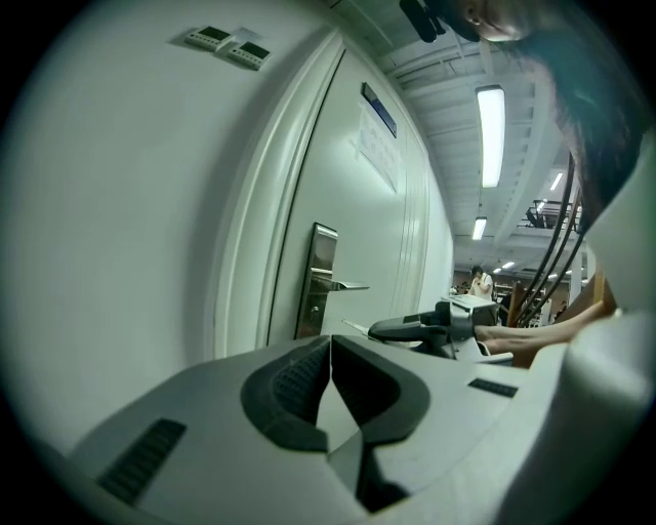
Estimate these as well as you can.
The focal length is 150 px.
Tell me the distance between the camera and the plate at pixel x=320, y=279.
34.4 cm
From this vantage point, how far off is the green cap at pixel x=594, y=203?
Not found
